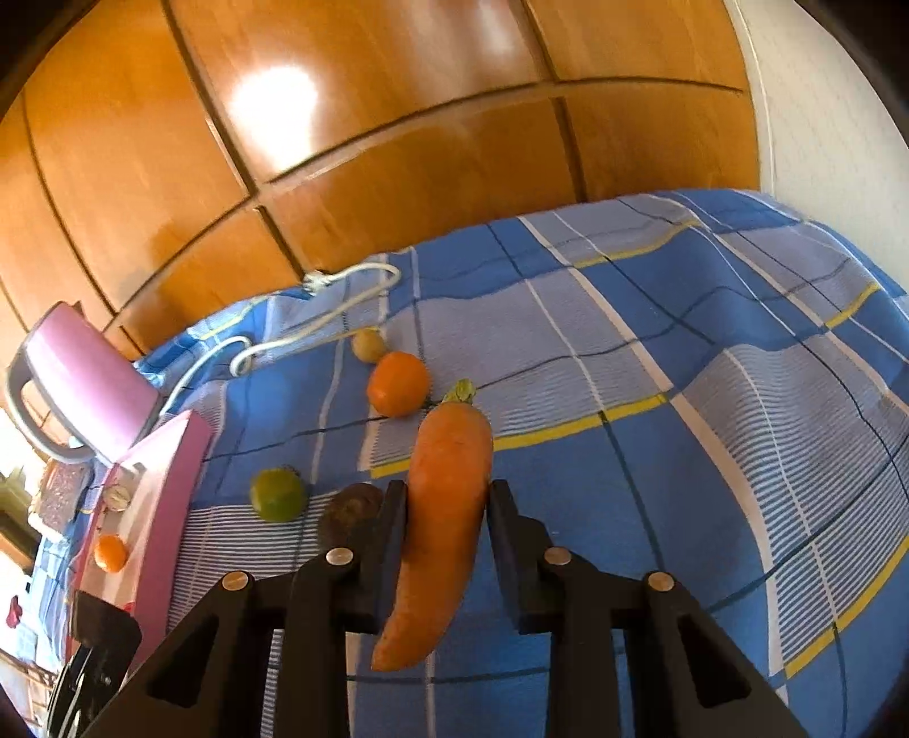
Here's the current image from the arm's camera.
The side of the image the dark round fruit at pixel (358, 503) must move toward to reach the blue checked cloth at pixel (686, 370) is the right.
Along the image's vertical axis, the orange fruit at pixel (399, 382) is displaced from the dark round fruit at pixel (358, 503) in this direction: up.
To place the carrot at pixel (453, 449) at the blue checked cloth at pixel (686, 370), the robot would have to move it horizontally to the right in the image.
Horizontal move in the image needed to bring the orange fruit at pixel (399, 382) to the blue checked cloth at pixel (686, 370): right.
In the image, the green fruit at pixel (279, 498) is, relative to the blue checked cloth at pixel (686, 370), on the left.
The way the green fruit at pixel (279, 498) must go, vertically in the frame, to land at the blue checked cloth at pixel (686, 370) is up.
